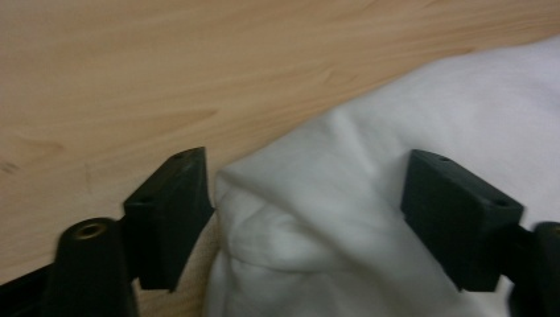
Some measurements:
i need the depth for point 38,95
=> ~147mm
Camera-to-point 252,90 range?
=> ~159mm
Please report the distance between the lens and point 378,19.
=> ~198mm
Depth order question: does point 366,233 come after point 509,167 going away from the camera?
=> no
